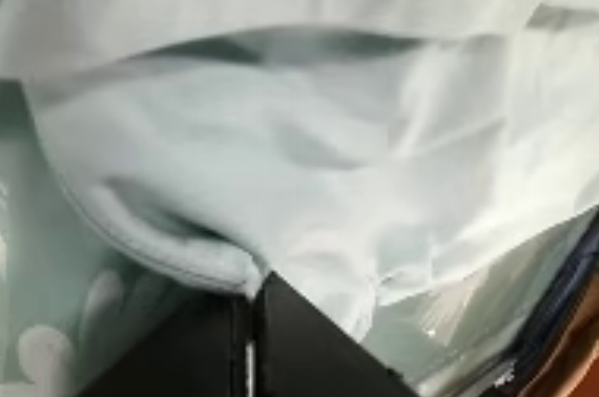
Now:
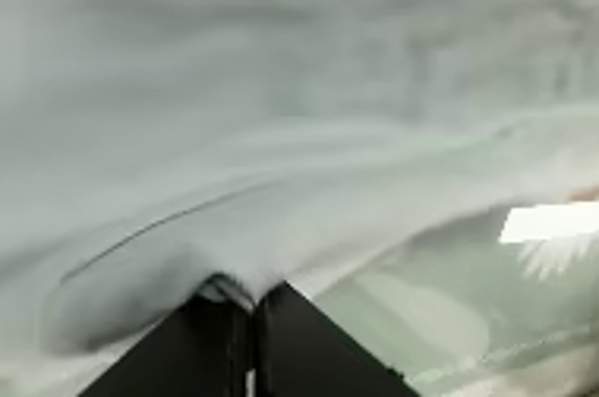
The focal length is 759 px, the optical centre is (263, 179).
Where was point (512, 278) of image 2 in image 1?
[409, 343]
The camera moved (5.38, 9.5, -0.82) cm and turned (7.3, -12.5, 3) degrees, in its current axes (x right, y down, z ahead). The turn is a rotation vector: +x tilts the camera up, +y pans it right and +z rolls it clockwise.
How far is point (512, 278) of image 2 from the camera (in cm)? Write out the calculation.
Same point in image 1: (409, 343)
Lens distortion: small
With the camera's turn undone = (409, 343) rotated by (-7.3, 12.5, -3) degrees = (613, 451)
Shift in y = 451 - 278 = 173 px
Pixels from centre = 451 - 179 = 272 px
Depth = (focal length * move down - pixels from centre * move ahead) / shift = (759 * 9.5 - 272 * (-0.82)) / 173 = (7210.5 - (-223.04)) / 173 = 7433.54 / 173 = 43.0 cm
